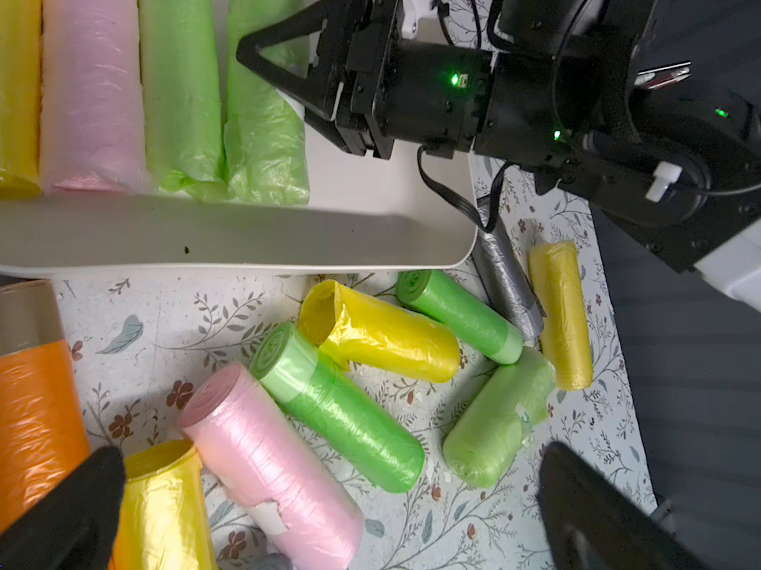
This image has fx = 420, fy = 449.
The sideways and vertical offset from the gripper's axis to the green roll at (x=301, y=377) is 17 millimetres to the left and 116 millimetres down.
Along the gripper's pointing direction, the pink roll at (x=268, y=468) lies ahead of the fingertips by 94 millimetres.
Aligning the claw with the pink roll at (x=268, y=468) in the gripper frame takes 34 millimetres to the left and 135 millimetres down.
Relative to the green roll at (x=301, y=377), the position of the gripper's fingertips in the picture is lower.
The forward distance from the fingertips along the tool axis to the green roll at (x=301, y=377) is 139 millimetres.
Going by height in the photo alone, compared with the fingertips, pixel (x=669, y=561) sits lower.
